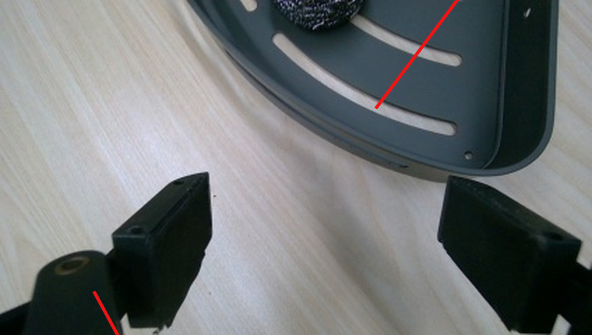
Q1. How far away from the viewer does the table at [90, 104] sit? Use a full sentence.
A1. The distance from the camera to the table at [90, 104] is 7.3 inches.

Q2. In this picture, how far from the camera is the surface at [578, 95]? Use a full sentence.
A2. The surface at [578, 95] appears at a camera distance of 6.5 inches.

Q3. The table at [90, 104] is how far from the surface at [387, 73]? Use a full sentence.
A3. Measured in 3D, the distance from the surface at [387, 73] to the table at [90, 104] is 7.1 inches.

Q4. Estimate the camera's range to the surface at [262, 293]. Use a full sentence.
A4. The surface at [262, 293] has a depth from the camera of 6.5 inches.

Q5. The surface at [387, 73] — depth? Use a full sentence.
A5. The surface at [387, 73] has a depth from the camera of 6.8 inches.

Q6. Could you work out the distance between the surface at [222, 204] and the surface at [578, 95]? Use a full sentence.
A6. From the surface at [222, 204] to the surface at [578, 95] it is 8.1 inches.

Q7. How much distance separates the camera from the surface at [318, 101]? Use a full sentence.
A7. In camera coordinates, the surface at [318, 101] has a depth of 6.8 inches.

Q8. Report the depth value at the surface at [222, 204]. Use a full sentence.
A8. The surface at [222, 204] has a depth from the camera of 6.8 inches.

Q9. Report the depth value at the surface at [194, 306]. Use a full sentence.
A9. Looking through the camera, the surface at [194, 306] is about 6.6 inches away.

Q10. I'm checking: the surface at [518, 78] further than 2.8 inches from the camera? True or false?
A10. true

